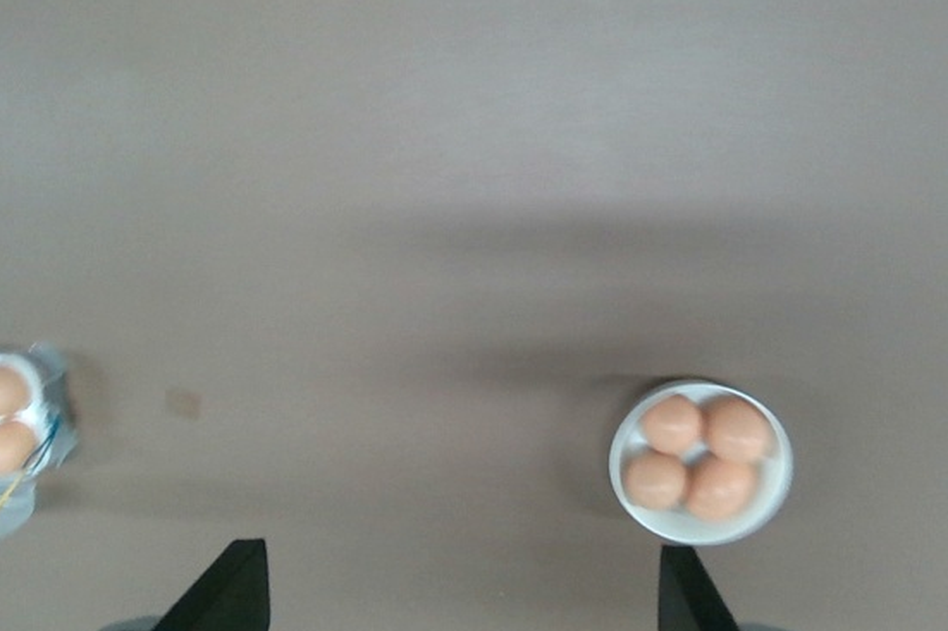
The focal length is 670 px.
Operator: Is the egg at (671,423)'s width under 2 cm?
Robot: no
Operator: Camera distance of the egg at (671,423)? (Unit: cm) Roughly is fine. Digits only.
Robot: 44
